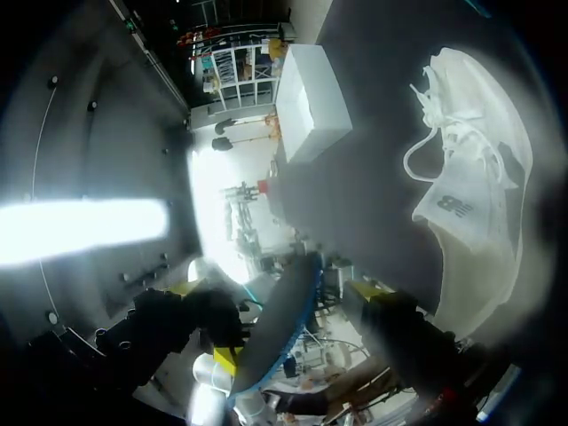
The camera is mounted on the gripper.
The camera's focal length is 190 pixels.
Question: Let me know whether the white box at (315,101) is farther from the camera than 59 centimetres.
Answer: Nope.

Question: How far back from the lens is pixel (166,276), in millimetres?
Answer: 3107 millimetres.

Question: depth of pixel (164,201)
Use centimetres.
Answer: Pixel (164,201) sits about 363.2 centimetres away.

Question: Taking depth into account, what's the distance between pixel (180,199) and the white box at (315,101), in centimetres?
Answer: I get 482.0 centimetres.

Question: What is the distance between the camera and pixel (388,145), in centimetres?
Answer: Its depth is about 28.2 centimetres.

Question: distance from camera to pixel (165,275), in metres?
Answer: Estimated at 3.078 metres.

